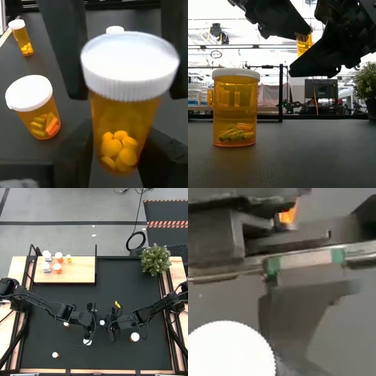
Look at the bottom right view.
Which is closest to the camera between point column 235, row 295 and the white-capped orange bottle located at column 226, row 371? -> the white-capped orange bottle located at column 226, row 371
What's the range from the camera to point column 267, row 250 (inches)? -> 5.5 in
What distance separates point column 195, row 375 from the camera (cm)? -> 9.0 cm
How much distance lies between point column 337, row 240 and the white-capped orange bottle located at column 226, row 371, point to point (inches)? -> 2.8 in
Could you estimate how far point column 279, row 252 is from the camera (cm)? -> 13.8 cm
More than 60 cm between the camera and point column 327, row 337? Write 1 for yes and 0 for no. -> 0
